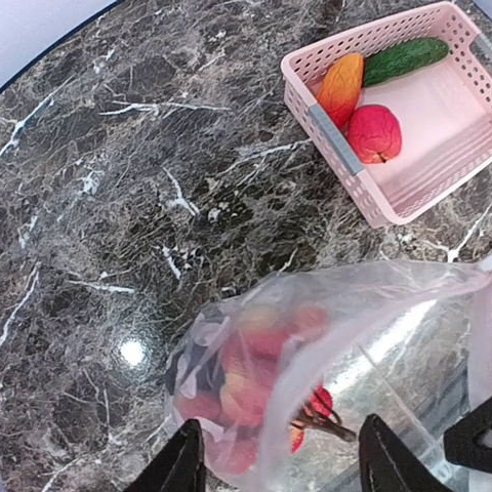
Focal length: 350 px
Would you say the claw sits to the left of the fruit @ (339, 92)?
Answer: yes
To get to the bag @ (403, 335), does the fruit @ (339, 92) need to travel up or down in the frame?
Answer: down
Need to move the gripper away from the bag @ (403, 335) — which way sideways should it go?
Answer: left
